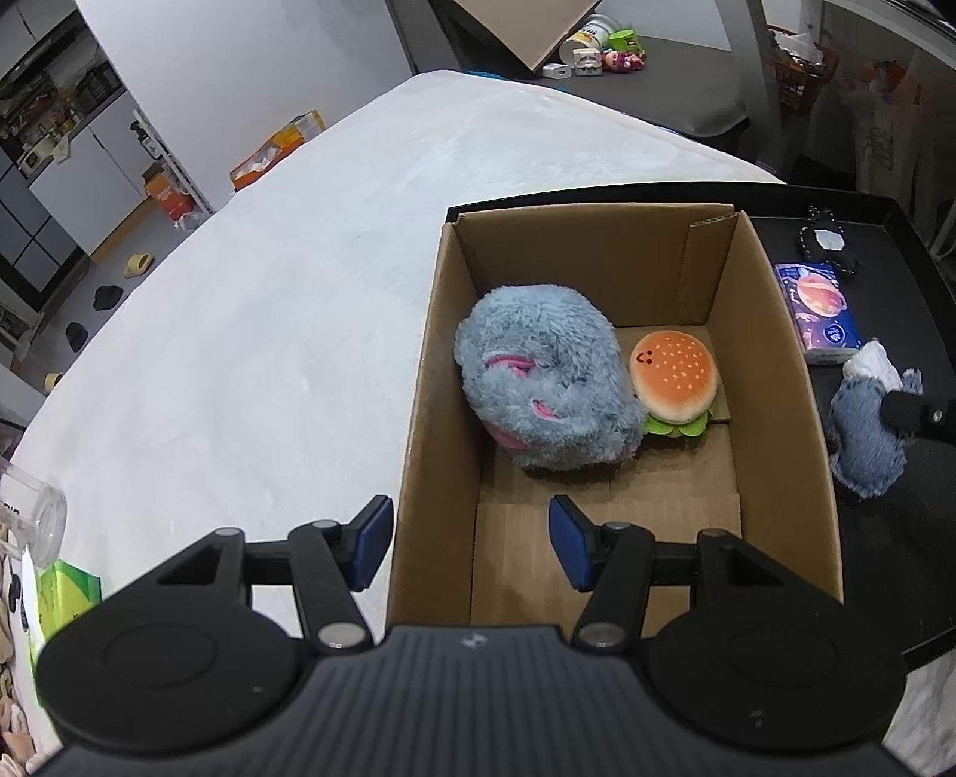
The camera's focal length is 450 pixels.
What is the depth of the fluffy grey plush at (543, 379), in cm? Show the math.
Physical span ≈ 7.0 cm
Endpoints: (471, 407), (621, 351)
Span in the image = √((621 - 471)² + (407 - 351)²) = 160 px
Depth = focal length · physical span / span in the image = 450 · 7.0 / 160 = 19.7 cm
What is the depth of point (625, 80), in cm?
52.1
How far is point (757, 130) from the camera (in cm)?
44.8
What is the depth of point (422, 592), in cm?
15.5
